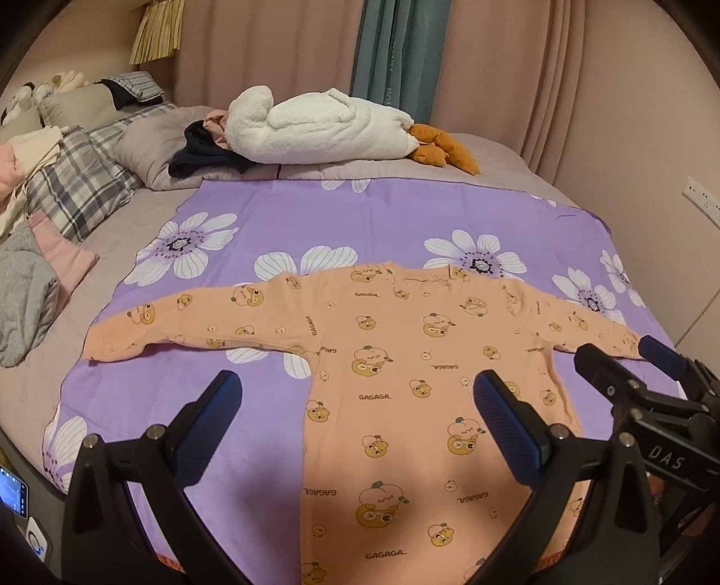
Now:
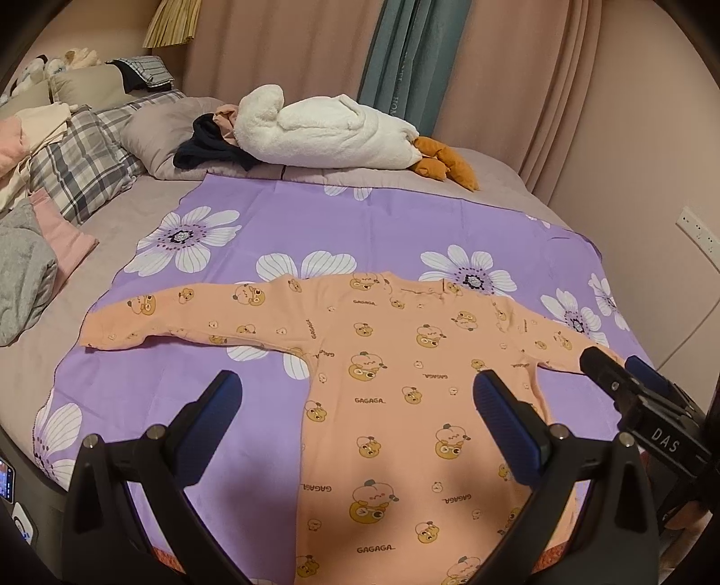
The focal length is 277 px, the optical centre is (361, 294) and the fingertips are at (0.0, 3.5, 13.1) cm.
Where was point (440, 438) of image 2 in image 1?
[452, 433]
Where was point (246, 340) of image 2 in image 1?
[245, 341]
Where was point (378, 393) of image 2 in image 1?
[384, 388]
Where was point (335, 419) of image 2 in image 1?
[338, 418]
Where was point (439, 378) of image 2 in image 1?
[449, 369]
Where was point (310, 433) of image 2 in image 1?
[312, 434]
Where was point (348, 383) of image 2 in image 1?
[351, 380]
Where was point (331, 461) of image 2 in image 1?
[335, 463]
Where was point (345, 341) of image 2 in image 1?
[347, 336]
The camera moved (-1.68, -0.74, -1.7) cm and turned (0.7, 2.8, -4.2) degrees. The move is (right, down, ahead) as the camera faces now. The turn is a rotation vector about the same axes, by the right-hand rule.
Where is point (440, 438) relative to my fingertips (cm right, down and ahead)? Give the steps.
Match in image 1: (452, 433)
Lens distortion: noticeable, but triangulation still works here
Corrected for the turn = (452, 433) rotated by (-0.7, -2.8, 4.2) degrees = (427, 441)
Disparity in x = 427 − 440 = -13 px
Pixels from centre = 427 − 361 = 66 px
Depth = (focal length × move right − pixels from centre × move ahead) ÷ disparity = (277 × (-1.68) − 66 × (-1.7)) ÷ (-13) = (-465.36 − (-112.2)) ÷ (-13) = -353.16 ÷ (-13) = 27.2 cm
Right of the camera ≈ 8.9 cm
Down from the camera ≈ 16.2 cm
Offset = (right, down, depth) − fingertips = (8.9, 16.2, 27.2) − (0.0, 3.5, 13.1) = (8.9, 12.7, 14.1) cm
Would closing now pinch that exact spot? no
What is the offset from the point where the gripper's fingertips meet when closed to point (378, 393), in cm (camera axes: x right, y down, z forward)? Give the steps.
Match in image 1: (384, 388)
Lens distortion: small
Corrected for the turn = (384, 388) rotated by (-0.7, -2.8, 4.2) degrees = (363, 393)
Disparity in x = 363 − 378 = -15 px
Pixels from centre = 363 − 361 = 2 px
Depth = (focal length × move right − pixels from centre × move ahead) ÷ disparity = (277 × (-1.68) − 2 × (-1.7)) ÷ (-15) = (-465.36 − (-3.4)) ÷ (-15) = -461.96 ÷ (-15) = 30.8 cm
Right of the camera ≈ 2.0 cm
Down from the camera ≈ 11.5 cm
Offset = (right, down, depth) − fingertips = (2.0, 11.5, 30.8) − (0.0, 3.5, 13.1) = (2.0, 8.0, 17.7) cm
Would closing now pinch that exact spot? no
